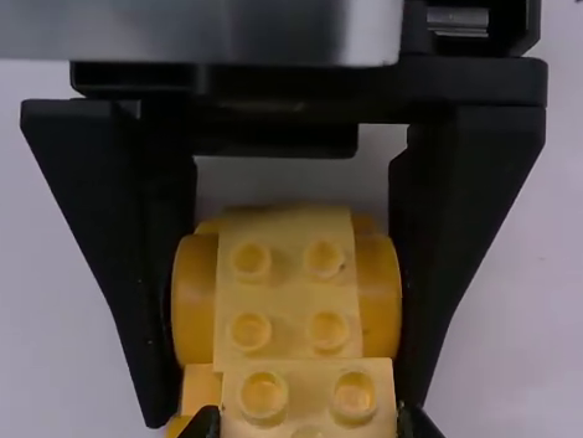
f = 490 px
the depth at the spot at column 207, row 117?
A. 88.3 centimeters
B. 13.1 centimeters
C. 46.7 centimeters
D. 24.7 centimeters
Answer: B
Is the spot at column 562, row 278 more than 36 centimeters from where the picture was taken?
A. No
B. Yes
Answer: A
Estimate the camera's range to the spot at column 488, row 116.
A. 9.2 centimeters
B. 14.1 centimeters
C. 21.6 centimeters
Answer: A
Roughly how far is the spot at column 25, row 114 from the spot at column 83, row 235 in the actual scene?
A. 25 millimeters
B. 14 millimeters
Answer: A
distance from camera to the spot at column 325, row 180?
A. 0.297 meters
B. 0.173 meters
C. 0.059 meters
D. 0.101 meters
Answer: B
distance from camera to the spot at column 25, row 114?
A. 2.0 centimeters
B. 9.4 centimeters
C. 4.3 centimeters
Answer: B
